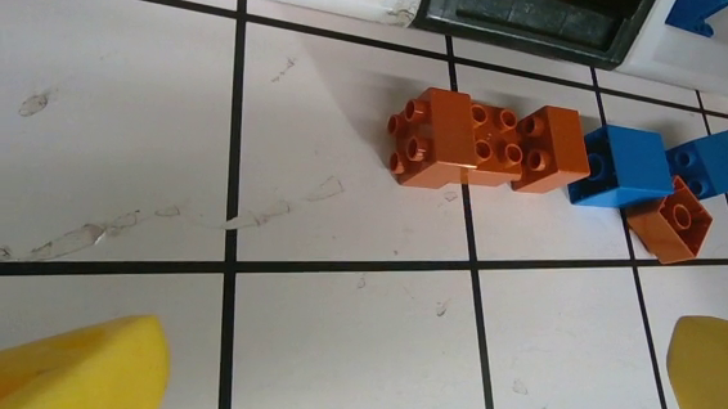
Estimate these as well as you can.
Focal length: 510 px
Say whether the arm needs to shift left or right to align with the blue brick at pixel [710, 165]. right
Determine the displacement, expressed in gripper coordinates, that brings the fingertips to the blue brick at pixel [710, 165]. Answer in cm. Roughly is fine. right 16 cm, down 5 cm, forward 17 cm
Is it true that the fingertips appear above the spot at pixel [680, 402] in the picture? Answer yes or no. yes
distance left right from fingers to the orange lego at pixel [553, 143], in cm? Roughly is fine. right 6 cm
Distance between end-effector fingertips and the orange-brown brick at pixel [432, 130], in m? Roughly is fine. 0.11 m
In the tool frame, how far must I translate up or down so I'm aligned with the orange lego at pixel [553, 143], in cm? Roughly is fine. down 2 cm
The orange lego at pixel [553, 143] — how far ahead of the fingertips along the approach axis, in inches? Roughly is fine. 5 in
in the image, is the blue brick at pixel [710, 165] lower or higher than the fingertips higher
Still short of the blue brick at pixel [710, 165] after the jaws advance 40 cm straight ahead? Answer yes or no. no
